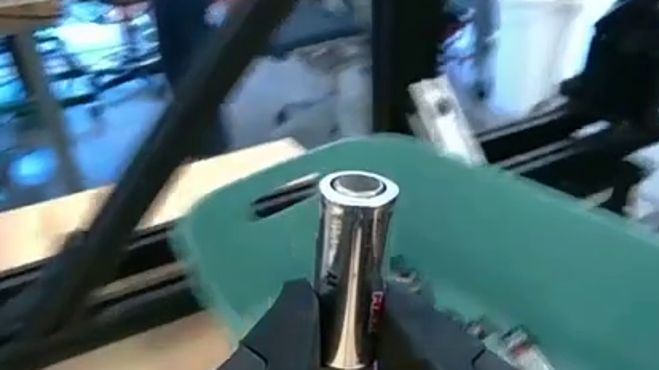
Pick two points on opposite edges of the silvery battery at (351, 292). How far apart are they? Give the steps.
Actual size ≈ 1.1 cm
Edges: (317, 291), (383, 293)
Size in the image = √((383 - 317)² + (293 - 291)²) = 66 px
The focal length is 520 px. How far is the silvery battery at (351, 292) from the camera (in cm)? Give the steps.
Depth = focal length × actual size / size in the image = 520 × 1.1 / 66 = 8.7 cm
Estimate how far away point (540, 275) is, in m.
0.250
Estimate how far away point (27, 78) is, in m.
1.443
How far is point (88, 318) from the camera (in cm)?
27.4
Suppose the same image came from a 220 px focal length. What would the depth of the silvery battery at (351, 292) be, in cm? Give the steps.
Depth = focal length × actual size / size in the image = 220 × 1.1 / 66 = 3.7 cm
